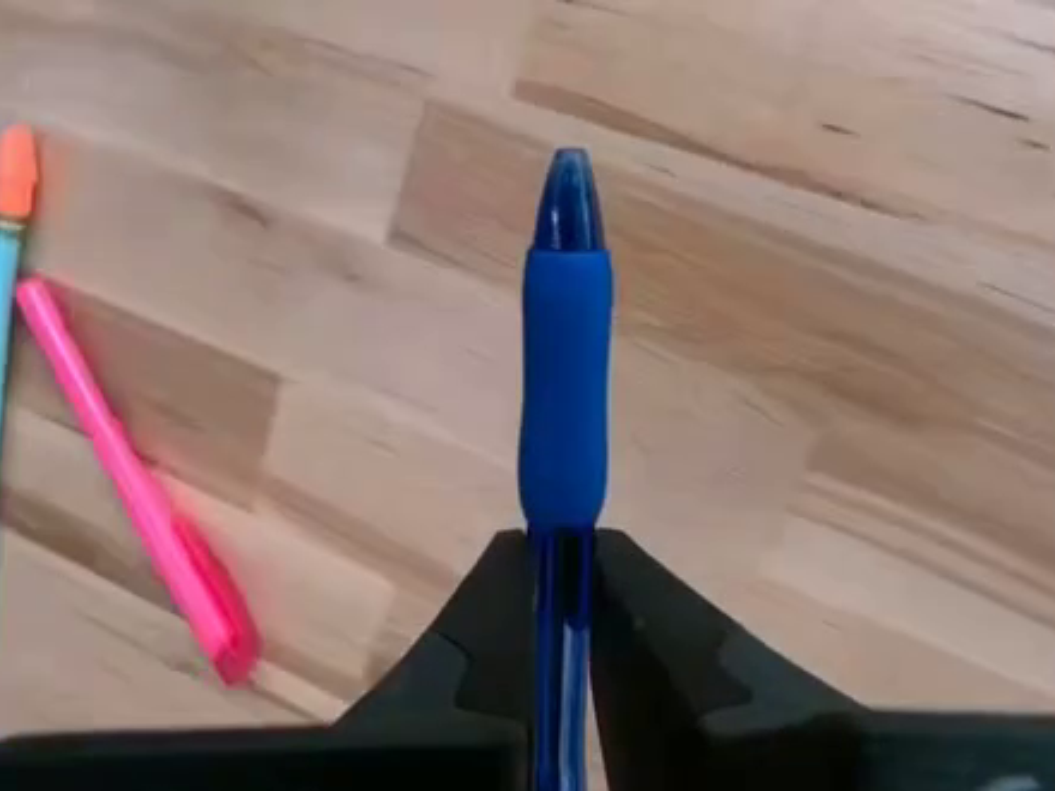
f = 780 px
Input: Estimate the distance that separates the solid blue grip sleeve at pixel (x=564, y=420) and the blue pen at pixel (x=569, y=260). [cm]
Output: 1.8
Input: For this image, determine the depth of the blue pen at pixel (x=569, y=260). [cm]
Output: 8.6
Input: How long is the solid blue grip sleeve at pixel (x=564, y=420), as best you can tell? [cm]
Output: 3.2
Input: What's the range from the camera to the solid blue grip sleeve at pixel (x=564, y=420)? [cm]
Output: 9.0
